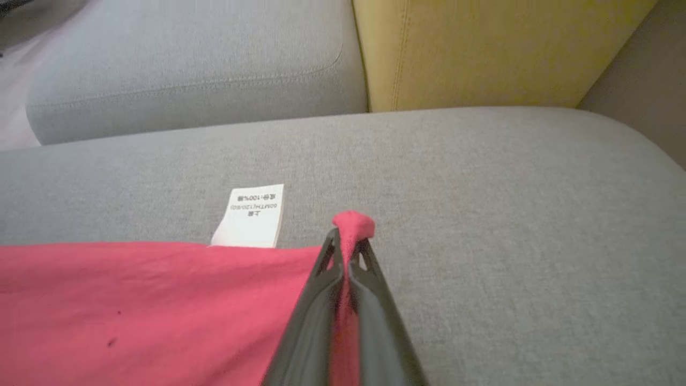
- Find the depth of the white label at <251, 214>.
- 192 millimeters
- Judging from the image, how far is the mustard-yellow upholstered panel at <483, 49> from the white label at <251, 214>?
- 318 millimeters
- What distance is the mustard-yellow upholstered panel at <483, 49> from the camera at?
- 301 millimeters
- What's the z-distance of pixel <462, 362> from the camera?
- 142 millimeters
